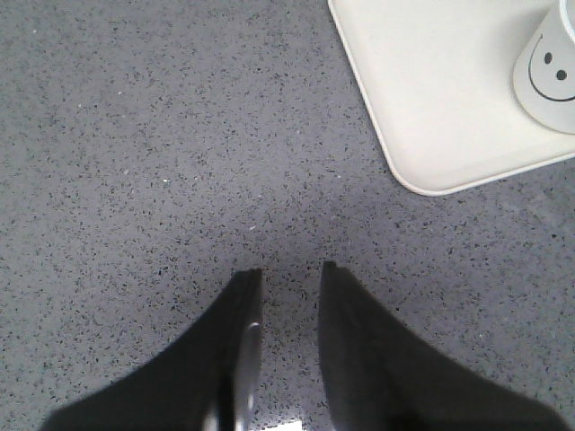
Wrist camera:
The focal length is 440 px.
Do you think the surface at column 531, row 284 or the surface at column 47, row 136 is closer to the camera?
The surface at column 531, row 284
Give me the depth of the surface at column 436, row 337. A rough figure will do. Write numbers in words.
Thirty-one centimetres
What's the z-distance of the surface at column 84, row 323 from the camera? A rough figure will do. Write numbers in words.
Thirty-three centimetres
